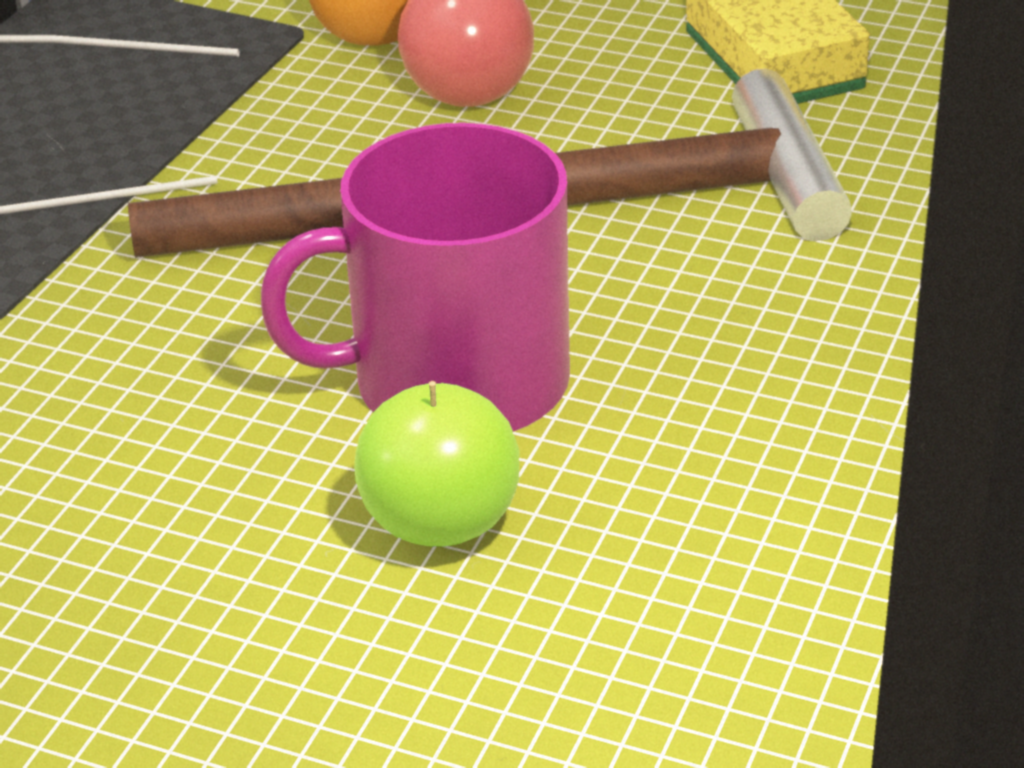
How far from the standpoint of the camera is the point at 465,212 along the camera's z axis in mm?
939

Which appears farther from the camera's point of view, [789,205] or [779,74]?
[779,74]

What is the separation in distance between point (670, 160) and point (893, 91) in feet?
0.49

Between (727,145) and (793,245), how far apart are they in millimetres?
59

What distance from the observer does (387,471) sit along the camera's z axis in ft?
2.70

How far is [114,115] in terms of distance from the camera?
1.11 metres

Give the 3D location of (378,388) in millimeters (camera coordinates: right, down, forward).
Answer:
(-54, 2, 907)

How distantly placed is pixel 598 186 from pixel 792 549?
0.24 m

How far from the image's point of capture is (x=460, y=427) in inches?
32.43

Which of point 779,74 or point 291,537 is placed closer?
point 291,537

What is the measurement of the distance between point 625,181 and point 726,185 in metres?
0.05

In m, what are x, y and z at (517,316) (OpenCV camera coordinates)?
(0.002, -0.026, 0.875)

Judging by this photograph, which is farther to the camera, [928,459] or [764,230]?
[764,230]

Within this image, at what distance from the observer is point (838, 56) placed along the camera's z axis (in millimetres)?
1095

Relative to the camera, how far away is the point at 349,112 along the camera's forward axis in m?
1.11

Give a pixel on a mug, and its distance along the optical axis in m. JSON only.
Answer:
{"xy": [446, 290], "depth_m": 0.859}

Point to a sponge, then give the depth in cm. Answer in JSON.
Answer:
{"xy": [784, 42], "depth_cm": 108.8}

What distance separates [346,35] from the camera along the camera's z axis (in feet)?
3.75

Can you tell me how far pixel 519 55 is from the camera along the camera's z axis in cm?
108.0
